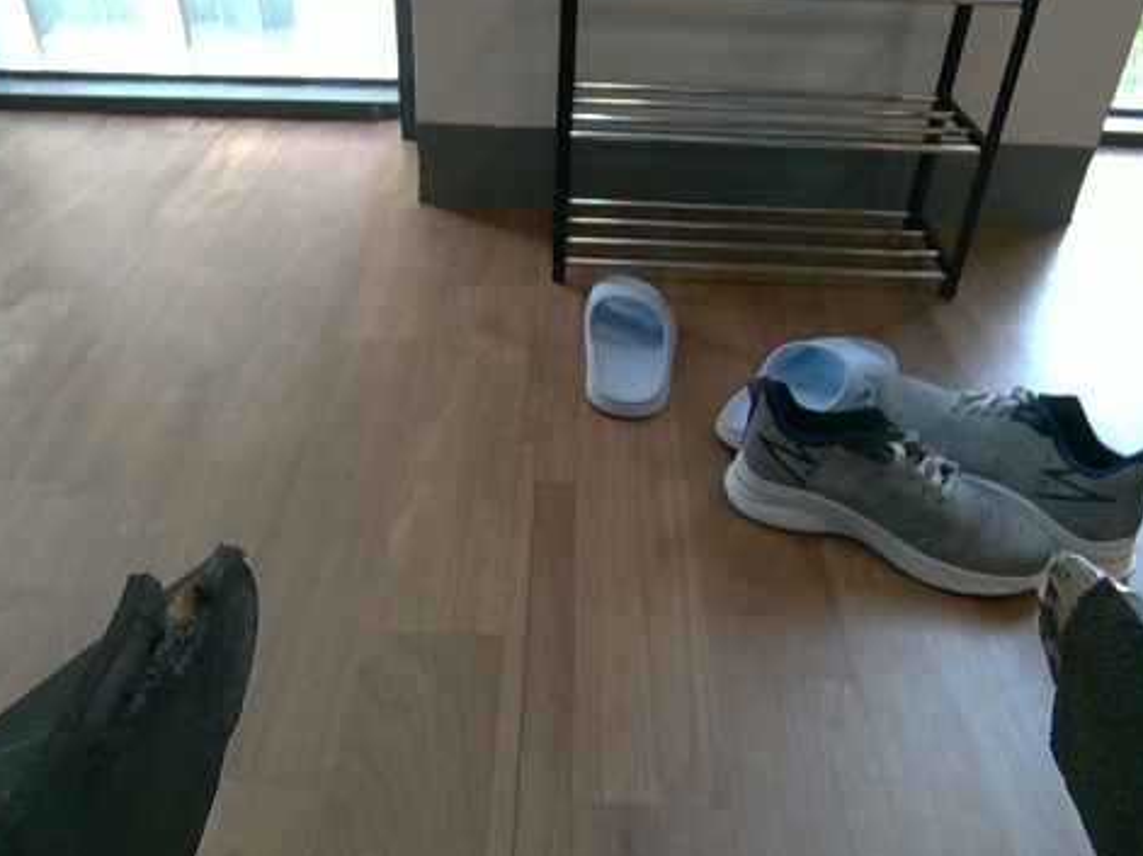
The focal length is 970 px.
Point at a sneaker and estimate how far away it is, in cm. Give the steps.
Position in the image: (848, 474)
Opposite edges: (874, 545), (914, 436)
Apparent size = sqrt((914 - 874)^2 + (545 - 436)^2) = 116 px
True size: about 9.4 cm
Distance = focal length * true size / apparent size = 970 * 9.4 / 116 = 78.6 cm
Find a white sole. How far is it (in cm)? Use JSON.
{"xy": [777, 508], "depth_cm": 80.3}
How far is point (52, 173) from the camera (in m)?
1.51
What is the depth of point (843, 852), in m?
0.60
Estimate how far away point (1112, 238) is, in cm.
131.8
